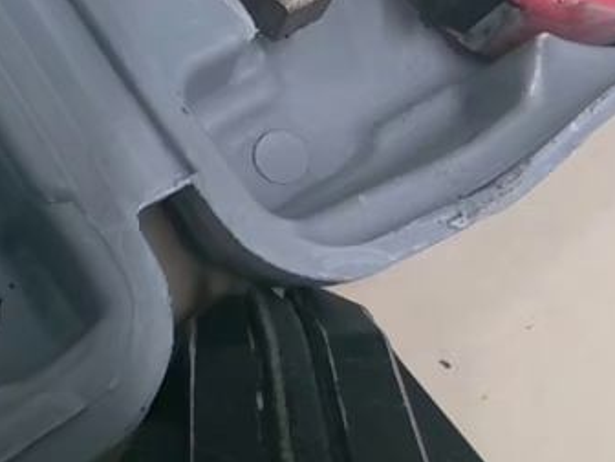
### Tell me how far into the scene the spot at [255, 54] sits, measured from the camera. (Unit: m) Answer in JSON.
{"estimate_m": 0.097}

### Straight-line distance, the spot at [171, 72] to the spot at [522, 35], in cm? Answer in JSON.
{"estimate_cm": 5.4}

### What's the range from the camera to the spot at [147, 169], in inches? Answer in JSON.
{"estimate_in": 2.9}

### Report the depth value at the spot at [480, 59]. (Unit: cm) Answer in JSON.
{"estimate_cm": 11.2}

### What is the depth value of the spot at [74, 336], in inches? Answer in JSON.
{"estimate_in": 2.9}

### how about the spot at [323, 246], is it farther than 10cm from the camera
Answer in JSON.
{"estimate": false}

